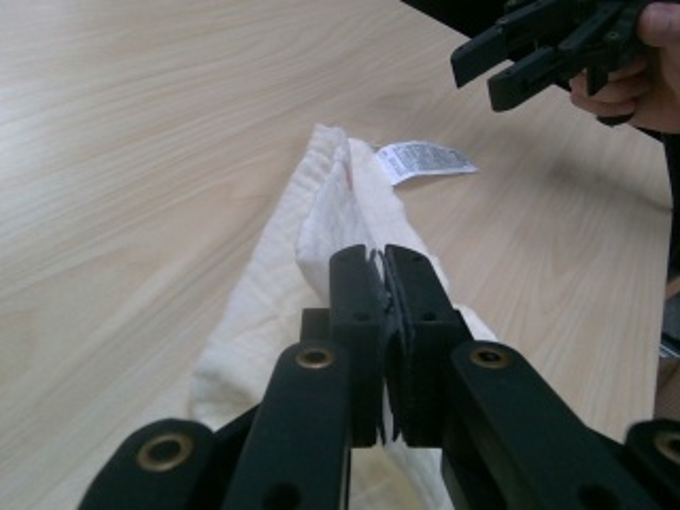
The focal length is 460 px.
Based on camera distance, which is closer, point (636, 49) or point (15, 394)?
point (15, 394)

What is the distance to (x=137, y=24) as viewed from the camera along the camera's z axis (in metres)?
0.359

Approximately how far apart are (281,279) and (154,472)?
0.543 ft

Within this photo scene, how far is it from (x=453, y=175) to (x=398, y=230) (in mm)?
99

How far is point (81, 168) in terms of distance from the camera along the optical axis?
0.242 meters

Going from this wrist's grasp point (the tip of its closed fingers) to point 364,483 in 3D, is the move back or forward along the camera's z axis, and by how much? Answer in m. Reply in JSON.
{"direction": "forward", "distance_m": 0.063}

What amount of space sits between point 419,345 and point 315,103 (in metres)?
0.310

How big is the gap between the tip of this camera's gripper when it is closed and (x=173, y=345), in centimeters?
11.4

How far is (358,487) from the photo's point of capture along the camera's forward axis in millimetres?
175

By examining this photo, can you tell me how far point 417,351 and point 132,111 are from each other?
0.274 metres

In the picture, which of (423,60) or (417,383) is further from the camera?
(423,60)

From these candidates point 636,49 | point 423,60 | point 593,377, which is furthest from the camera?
point 423,60

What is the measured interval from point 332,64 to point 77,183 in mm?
256

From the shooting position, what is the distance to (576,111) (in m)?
0.507

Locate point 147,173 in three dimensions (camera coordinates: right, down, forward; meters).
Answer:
(-0.107, -0.046, 0.254)

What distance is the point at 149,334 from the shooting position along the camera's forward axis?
7.54 inches

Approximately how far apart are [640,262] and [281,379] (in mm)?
357

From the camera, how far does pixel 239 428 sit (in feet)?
0.222

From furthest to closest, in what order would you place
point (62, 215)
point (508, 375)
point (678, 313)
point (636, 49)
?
point (678, 313), point (636, 49), point (62, 215), point (508, 375)

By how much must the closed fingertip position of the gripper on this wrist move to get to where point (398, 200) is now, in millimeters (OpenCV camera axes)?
(29, -42, 178)

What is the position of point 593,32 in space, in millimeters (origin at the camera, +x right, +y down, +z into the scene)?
(147, -128, 267)

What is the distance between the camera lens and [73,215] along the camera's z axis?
0.220 m

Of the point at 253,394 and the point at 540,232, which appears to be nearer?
the point at 253,394

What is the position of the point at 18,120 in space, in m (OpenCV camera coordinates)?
(-0.180, -0.075, 0.252)

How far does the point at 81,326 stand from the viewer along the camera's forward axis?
185mm

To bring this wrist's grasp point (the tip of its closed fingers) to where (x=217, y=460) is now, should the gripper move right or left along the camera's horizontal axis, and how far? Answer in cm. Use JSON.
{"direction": "left", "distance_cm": 2.3}

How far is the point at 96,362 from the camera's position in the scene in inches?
6.99
